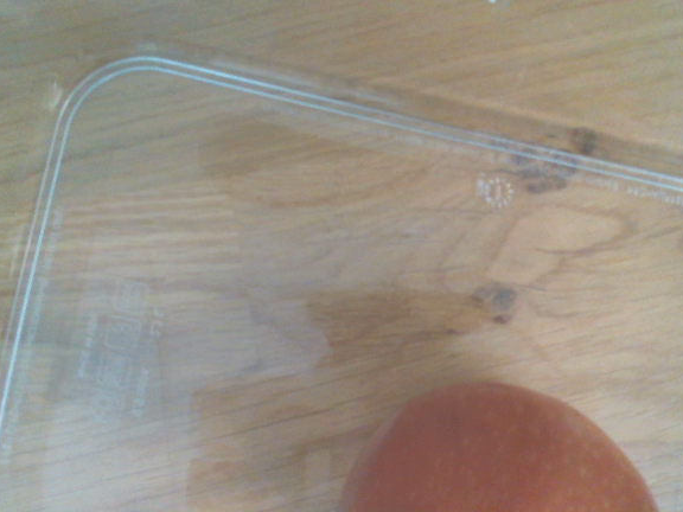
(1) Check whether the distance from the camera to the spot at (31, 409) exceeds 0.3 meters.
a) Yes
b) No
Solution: b
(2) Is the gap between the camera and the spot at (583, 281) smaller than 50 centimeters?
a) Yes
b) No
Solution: a
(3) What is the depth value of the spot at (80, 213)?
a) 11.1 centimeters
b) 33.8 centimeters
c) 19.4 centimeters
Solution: c
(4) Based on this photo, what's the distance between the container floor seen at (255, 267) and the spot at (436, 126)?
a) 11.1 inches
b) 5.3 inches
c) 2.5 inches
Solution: c
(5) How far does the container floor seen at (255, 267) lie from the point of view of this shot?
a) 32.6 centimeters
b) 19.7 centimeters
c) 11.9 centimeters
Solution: b
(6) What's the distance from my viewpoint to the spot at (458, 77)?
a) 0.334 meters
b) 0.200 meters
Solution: b
